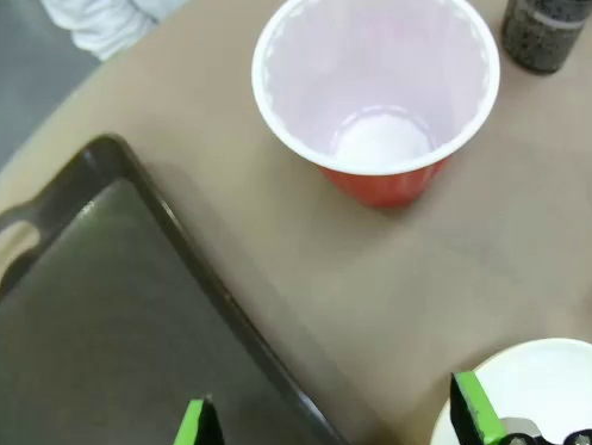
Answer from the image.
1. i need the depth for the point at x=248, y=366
22.9 cm
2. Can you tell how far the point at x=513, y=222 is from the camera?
23.6 cm
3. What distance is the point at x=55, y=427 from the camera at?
22.9 cm
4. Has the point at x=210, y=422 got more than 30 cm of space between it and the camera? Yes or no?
no
